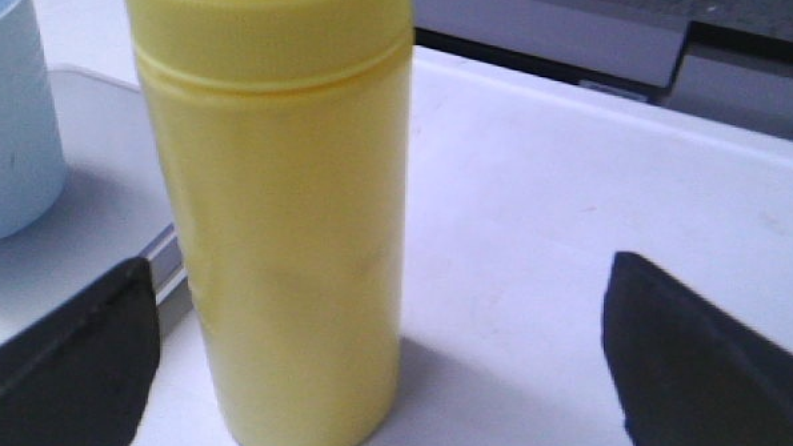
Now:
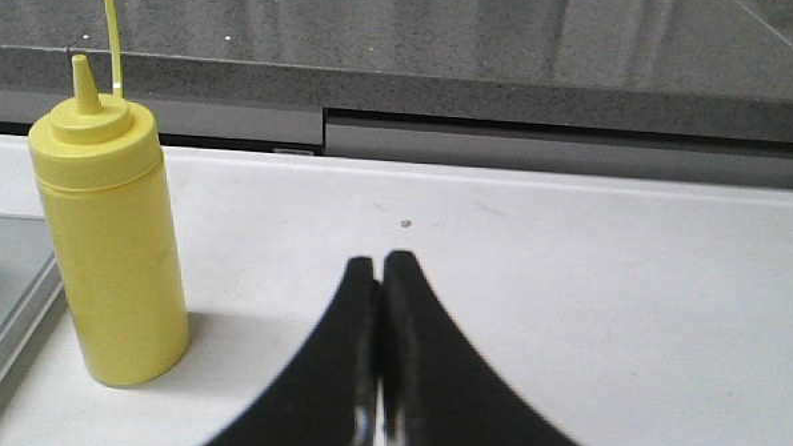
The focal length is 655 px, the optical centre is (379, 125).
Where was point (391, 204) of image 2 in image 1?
out of view
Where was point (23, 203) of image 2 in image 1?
hidden
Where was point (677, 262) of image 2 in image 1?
out of view
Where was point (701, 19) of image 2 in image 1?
out of view
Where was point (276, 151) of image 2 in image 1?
[584, 84]
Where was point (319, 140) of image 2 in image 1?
[663, 80]
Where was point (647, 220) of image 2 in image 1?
out of view
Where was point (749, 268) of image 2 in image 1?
out of view
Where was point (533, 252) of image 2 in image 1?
out of view
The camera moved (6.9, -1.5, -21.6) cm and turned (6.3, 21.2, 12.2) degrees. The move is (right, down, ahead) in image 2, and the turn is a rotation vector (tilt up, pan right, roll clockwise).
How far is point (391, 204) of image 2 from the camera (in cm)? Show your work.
In image 1: out of view, so can't triangulate
Depth by eye: about 56.2 cm
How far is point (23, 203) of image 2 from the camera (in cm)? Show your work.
In image 1: hidden, so can't triangulate
Depth by eye: about 54.5 cm
